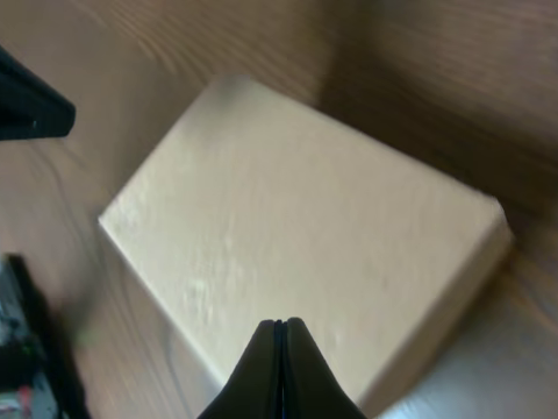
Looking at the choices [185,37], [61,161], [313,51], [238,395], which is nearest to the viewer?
[238,395]

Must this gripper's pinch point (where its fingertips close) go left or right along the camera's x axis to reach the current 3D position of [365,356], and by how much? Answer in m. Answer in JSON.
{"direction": "right", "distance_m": 0.037}

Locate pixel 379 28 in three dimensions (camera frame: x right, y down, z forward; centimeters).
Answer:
(8.2, -14.7, 30.3)

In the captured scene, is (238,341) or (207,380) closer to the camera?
(238,341)

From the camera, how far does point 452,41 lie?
26.7 cm

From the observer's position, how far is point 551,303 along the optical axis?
210mm

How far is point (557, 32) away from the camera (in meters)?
0.230

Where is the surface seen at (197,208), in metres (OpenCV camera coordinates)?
(-0.050, 0.000, 0.234)

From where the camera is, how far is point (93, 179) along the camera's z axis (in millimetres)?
524

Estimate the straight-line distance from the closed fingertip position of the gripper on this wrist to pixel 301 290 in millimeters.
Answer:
91

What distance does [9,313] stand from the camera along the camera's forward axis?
552mm

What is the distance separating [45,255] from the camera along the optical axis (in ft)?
1.873

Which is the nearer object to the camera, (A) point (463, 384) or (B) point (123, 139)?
(A) point (463, 384)

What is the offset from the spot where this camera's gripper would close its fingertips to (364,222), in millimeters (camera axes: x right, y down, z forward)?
(39, -28, 82)

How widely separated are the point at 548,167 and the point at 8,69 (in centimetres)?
29.2

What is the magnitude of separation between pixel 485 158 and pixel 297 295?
6.15 inches

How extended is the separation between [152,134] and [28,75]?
11.21 inches

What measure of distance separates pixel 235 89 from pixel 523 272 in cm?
21.0

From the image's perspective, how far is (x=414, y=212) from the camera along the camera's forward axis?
16.6 cm

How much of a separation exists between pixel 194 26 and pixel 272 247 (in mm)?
358

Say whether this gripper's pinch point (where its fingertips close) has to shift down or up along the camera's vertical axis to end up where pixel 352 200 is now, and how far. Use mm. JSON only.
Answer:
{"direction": "up", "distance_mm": 39}

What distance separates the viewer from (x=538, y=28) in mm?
237

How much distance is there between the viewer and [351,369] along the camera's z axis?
0.166 meters

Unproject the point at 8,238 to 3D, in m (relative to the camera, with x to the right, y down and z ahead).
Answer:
(-0.475, 0.050, 0.663)

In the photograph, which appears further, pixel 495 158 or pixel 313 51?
pixel 313 51

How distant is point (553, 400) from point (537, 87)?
183 mm

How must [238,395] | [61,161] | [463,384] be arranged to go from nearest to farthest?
[238,395] → [463,384] → [61,161]
